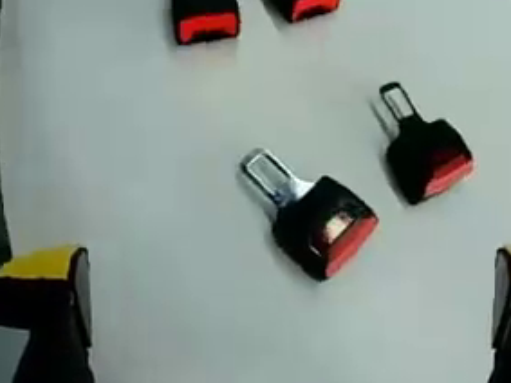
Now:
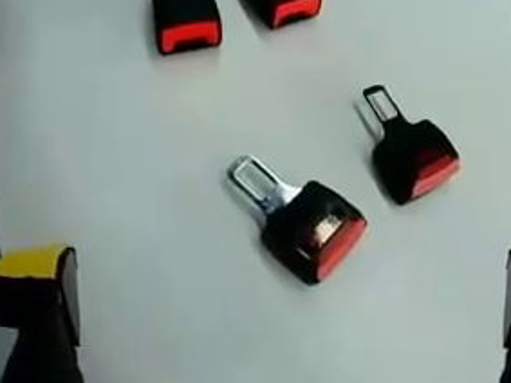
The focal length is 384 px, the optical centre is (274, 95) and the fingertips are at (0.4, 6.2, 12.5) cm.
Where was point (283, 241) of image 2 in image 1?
[294, 237]
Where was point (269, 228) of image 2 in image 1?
[280, 222]
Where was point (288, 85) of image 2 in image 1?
[304, 80]
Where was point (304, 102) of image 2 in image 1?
[320, 97]
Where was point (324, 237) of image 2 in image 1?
[334, 233]
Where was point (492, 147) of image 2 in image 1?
[507, 148]
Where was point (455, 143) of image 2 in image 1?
[470, 144]
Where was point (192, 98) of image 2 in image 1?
[209, 91]
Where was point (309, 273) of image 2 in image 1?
[319, 269]
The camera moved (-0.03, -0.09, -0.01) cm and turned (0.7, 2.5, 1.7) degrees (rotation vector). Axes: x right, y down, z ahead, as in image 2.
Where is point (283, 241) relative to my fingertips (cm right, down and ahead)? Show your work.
In image 1: (294, 237)
Lens distortion: small
With the camera's turn undone = (294, 237) rotated by (-0.7, -2.5, -1.7) degrees = (282, 242)
Parallax in x = 282 - 283 = -1 px, too small to triangulate
Depth ≈ 21.4 cm
Right of the camera ≈ 0.5 cm
Down from the camera ≈ 8.6 cm
From the fingertips = (right, down, depth) - fingertips = (0.5, 8.6, 21.4) - (0.4, 6.2, 12.5) = (0.1, 2.4, 8.9) cm
Between the fingers? no
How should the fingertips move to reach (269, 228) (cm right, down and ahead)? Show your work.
In image 1: (280, 222)
Lens distortion: small
With the camera's turn undone = (280, 222) rotated by (-0.7, -2.5, -1.7) degrees = (267, 227)
Parallax in x = 267 - 269 = -2 px, too small to triangulate
Depth ≈ 22.3 cm
Right of the camera ≈ -0.3 cm
Down from the camera ≈ 8.1 cm
From the fingertips = (right, down, depth) - fingertips = (-0.3, 8.1, 22.3) - (0.4, 6.2, 12.5) = (-0.7, 1.9, 9.8) cm
Between the fingers? no
